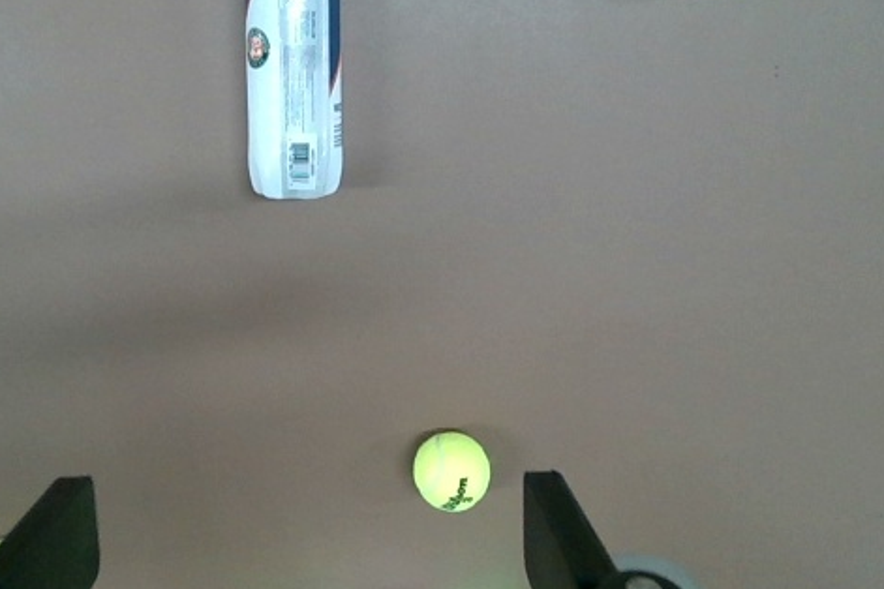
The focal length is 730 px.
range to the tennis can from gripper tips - 41.8 centimeters.
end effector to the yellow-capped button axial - No yellow-capped button visible.
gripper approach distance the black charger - Not found.
